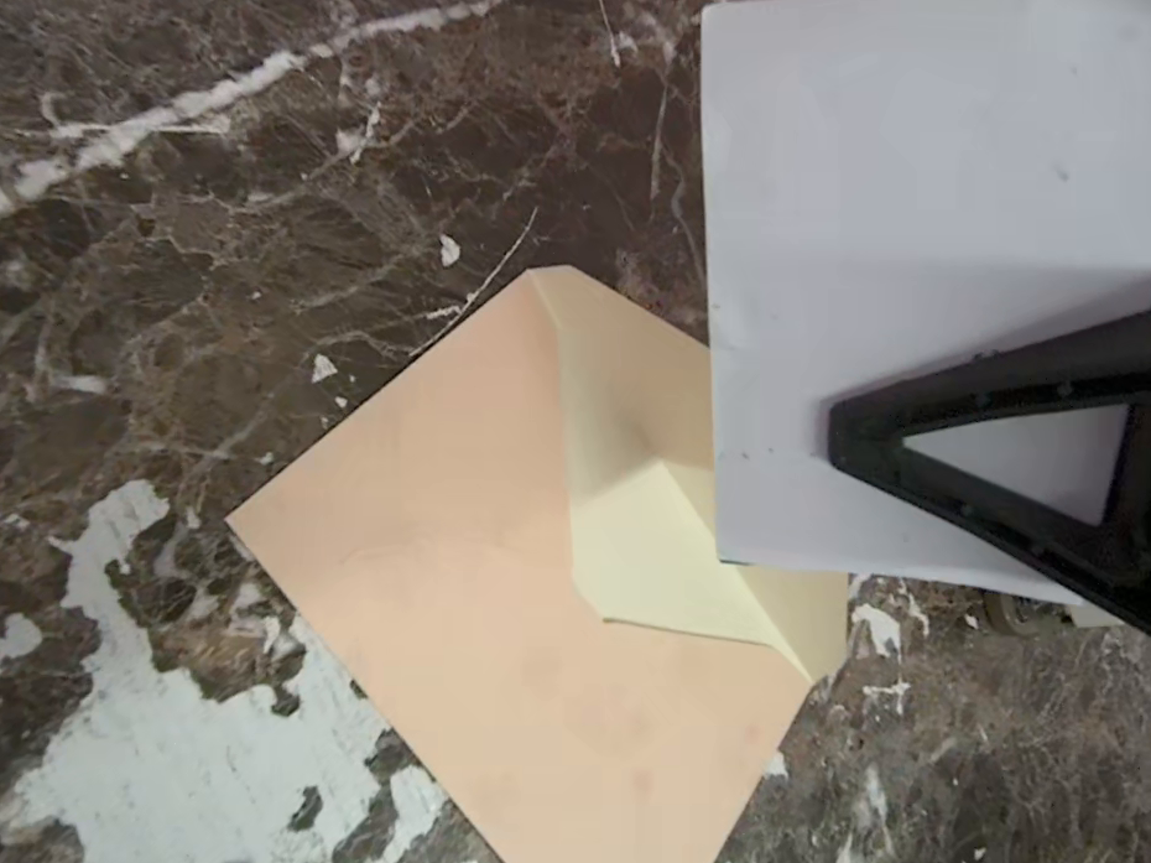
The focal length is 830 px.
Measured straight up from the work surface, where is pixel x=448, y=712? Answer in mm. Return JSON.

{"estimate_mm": 0}

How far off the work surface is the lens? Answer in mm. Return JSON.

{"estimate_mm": 209}

